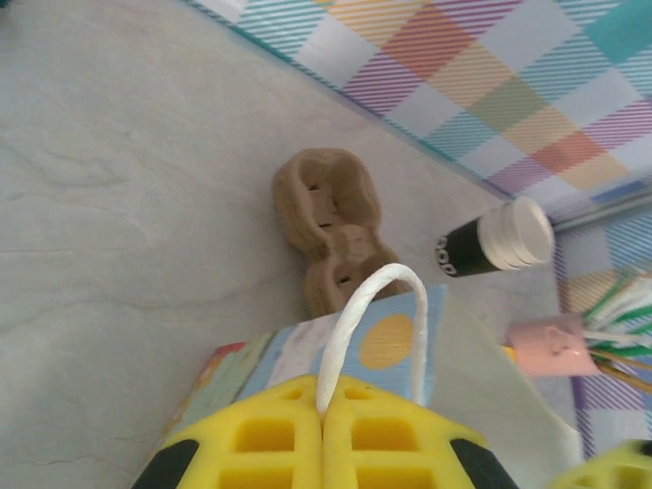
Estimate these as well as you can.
(1) From this vantage point, how far off is the spot at (x=136, y=42)? Answer in a sentence.
Solution: Measured from the camera, the spot at (x=136, y=42) is 0.426 m away.
(2) What is the Euclidean distance between the brown carrier seen at (x=329, y=219) and the spot at (x=24, y=365)? Answer in a sentence.
Solution: From the brown carrier seen at (x=329, y=219) to the spot at (x=24, y=365) it is 0.301 m.
(3) camera to the spot at (x=43, y=37) distance pls
Answer in a sentence.
Solution: In this image, the depth of the spot at (x=43, y=37) is roughly 0.373 m.
(4) Quick one: depth of the brown carrier seen at (x=329, y=219)? Answer in a sentence.
Solution: The brown carrier seen at (x=329, y=219) is at a depth of 0.449 m.
